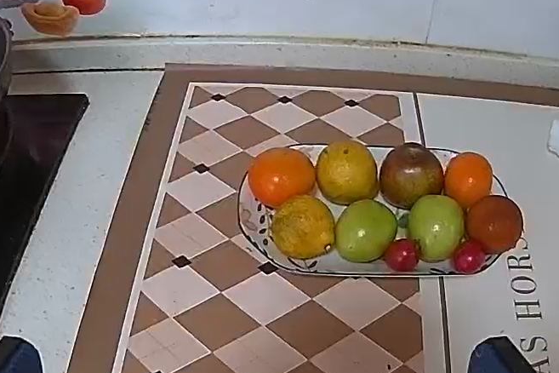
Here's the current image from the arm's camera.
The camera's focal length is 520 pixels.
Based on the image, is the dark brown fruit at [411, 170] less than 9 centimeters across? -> Yes
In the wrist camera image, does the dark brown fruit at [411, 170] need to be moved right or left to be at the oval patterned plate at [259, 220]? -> Left
